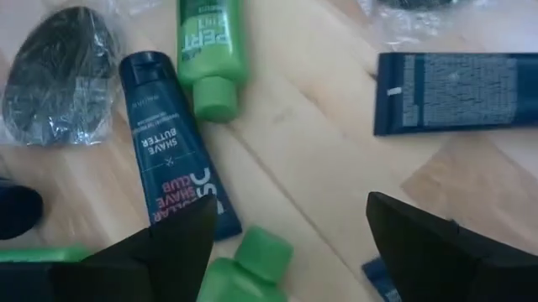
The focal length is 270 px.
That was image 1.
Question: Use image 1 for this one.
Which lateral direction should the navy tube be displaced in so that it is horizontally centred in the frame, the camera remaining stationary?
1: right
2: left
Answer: 1: right

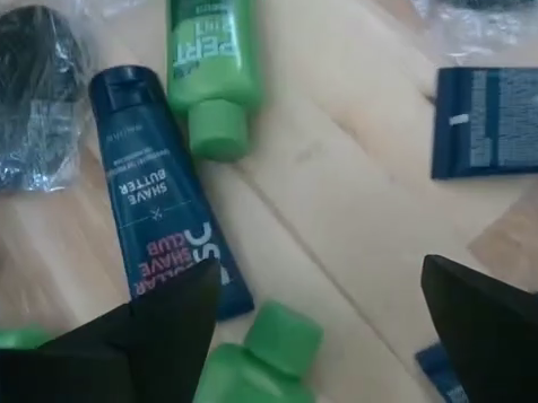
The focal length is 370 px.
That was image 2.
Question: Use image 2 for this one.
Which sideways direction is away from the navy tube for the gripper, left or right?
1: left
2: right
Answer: 2: right

